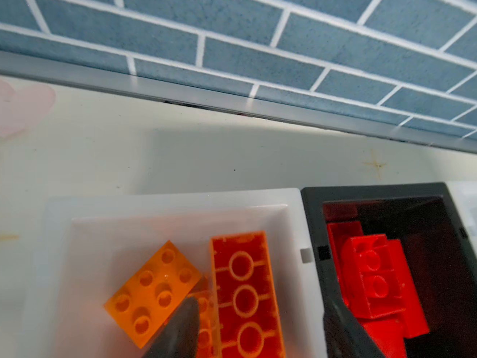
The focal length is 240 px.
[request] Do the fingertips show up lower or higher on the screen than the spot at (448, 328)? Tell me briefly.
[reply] In the image, the fingertips appear higher than the spot at (448, 328).
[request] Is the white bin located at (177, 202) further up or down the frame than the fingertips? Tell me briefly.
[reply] The white bin located at (177, 202) is further up in the frame.
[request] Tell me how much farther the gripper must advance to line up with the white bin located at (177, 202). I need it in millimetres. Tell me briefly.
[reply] 35 mm or so.
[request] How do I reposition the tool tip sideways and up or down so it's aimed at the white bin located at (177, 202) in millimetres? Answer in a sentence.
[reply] Move 40 mm to the left and 18 mm up.
